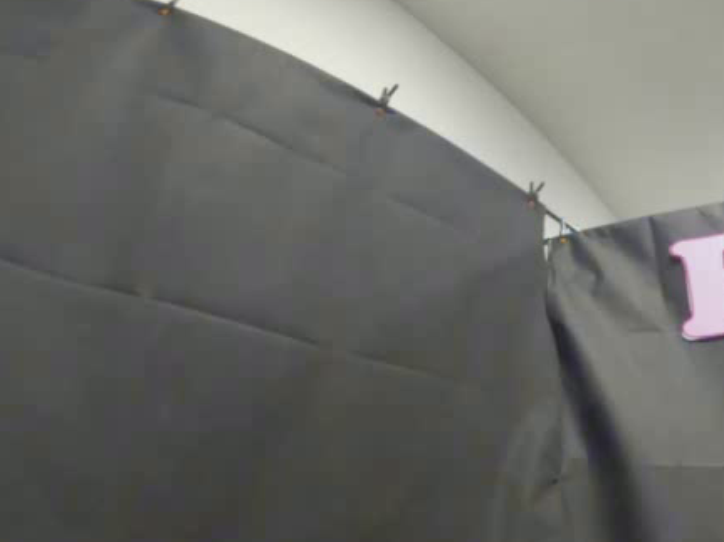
[request] Of the two, the spot at <546, 281> and the spot at <73, 291>, which is closest to the camera?
[reply] The spot at <73, 291>.
[request] Of the two, the spot at <439, 349> and the spot at <719, 227>, which is closest to the camera?
[reply] The spot at <439, 349>.
[request] Of the two, the spot at <170, 41> and the spot at <81, 148>, which is closest to the camera?
[reply] The spot at <81, 148>.
[request] Estimate the distance between the camera and the spot at <435, 348>.
[reply] 0.986m.
[request] dist the spot at <170, 41> to the spot at <81, 148>?
[reply] 0.311m.
[request] The spot at <719, 227> and the spot at <435, 348>: distance?
[reply] 0.844m.
